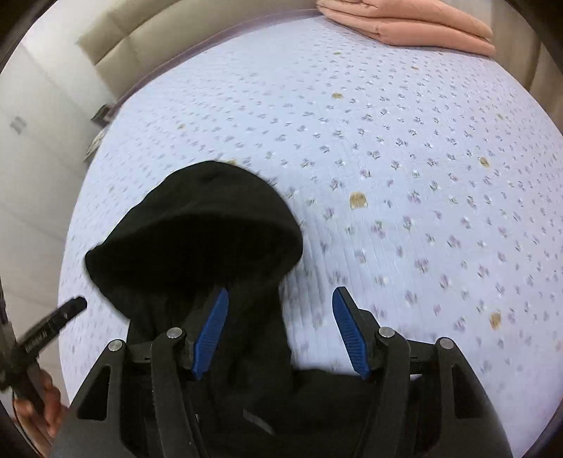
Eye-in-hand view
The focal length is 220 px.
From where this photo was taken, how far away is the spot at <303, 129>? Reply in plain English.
The estimated depth of the spot at <303, 129> from the camera is 38.0 cm.
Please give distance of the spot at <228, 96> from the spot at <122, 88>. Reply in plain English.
From the spot at <228, 96> to the spot at <122, 88> it is 82.3 cm.
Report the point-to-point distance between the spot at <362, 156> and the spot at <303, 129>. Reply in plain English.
The spot at <303, 129> lies at a distance from the spot at <362, 156> of about 12.9 cm.
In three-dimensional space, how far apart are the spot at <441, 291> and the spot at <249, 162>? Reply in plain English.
The 3D distance between the spot at <441, 291> and the spot at <249, 162> comes to 38.2 cm.
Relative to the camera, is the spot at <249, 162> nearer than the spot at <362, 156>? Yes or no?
no
